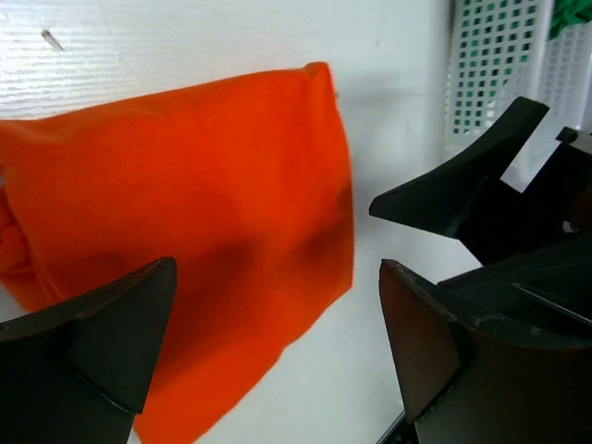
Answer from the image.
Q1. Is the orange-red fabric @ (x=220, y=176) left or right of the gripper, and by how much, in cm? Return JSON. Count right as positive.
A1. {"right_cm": -3.6}

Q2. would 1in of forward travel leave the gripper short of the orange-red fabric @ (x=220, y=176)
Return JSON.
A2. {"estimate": true}

